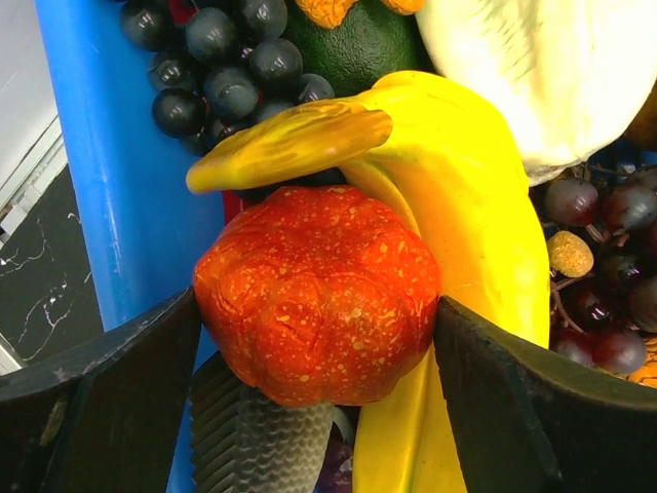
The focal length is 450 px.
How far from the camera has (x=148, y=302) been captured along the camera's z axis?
0.144 meters

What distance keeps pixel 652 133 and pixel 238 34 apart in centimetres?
18.1

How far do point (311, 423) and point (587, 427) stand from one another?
125 millimetres

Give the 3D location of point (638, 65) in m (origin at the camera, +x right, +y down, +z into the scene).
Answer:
(0.108, -0.063, 0.155)

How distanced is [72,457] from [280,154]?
0.248 feet

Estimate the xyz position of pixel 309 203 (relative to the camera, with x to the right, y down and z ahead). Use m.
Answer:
(-0.006, -0.013, 0.132)

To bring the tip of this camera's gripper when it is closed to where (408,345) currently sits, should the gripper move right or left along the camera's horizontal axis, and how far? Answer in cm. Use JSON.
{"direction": "right", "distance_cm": 2.6}

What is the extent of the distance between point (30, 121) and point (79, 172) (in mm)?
217

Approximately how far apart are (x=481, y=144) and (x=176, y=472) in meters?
0.139

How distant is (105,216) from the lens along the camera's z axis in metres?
0.139

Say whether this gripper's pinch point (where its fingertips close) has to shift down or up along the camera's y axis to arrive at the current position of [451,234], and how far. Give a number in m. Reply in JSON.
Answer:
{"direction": "up", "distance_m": 0.024}

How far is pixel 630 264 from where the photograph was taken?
0.579 ft

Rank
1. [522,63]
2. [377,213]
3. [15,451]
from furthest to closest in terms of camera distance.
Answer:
[522,63]
[377,213]
[15,451]

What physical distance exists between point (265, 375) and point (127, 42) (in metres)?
0.125

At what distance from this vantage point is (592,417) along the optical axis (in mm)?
62

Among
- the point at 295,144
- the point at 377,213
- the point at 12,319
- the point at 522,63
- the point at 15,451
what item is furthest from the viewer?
the point at 12,319

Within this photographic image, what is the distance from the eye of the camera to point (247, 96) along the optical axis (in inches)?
5.80

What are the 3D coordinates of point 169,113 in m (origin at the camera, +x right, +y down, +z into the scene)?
(-0.055, -0.046, 0.154)

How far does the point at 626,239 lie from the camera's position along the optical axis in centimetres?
18.1

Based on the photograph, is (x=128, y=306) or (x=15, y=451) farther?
(x=128, y=306)

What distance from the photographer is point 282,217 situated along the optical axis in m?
0.130

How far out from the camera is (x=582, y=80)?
15.2cm

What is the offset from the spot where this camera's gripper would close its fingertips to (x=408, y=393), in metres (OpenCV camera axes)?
(0.033, 0.034, 0.013)

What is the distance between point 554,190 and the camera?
0.620ft

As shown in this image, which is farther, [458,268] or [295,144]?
[458,268]

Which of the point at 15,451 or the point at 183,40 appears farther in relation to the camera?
the point at 183,40

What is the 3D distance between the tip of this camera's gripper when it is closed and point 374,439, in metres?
0.063
